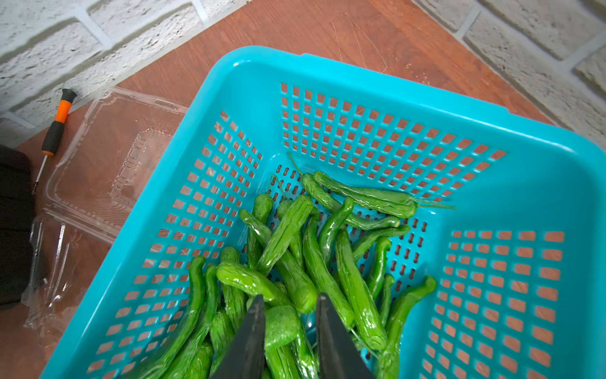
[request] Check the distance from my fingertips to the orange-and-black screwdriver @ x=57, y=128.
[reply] 40.2 cm
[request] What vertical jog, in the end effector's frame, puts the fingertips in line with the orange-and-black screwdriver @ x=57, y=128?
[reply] 2.7 cm up
